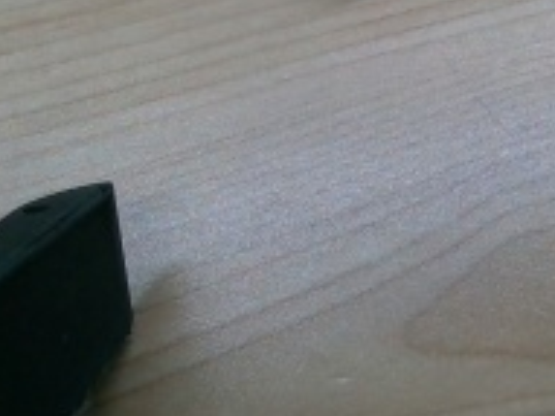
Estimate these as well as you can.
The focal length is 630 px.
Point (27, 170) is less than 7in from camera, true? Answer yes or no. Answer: Yes.
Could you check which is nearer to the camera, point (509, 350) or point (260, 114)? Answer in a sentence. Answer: Point (509, 350) is closest.
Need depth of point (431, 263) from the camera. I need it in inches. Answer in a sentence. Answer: It's roughly 3.9in from the lens.
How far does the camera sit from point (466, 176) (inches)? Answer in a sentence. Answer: That's 4.1in.
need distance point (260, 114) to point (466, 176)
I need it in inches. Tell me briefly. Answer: 1.5in or so.
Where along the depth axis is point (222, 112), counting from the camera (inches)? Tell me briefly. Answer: Roughly 4.6in from the viewpoint.
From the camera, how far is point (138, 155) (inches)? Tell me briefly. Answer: Somewhere near 4.5in.
